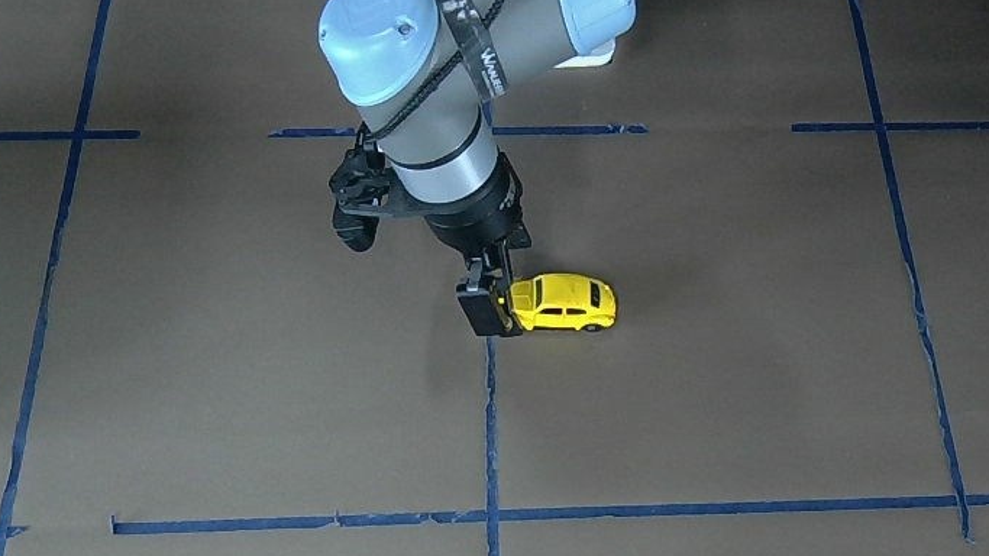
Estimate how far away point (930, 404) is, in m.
0.890
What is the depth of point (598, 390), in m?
0.883
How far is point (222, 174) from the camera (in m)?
0.963
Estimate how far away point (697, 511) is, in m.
0.846
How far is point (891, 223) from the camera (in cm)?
97.2
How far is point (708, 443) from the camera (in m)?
0.871
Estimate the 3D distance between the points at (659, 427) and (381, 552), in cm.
25.9
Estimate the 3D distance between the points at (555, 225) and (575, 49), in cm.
30.9
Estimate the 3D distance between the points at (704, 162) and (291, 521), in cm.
52.0
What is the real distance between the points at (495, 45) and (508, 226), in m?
0.175
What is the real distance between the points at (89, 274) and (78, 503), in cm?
22.4
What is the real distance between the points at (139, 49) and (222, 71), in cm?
8.8
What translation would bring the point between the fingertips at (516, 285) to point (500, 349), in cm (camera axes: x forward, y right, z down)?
0.2, -1.4, 5.7
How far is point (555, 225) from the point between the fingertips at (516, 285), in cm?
9.6
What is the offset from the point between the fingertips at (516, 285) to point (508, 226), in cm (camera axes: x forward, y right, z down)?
-11.5, 0.0, -3.3
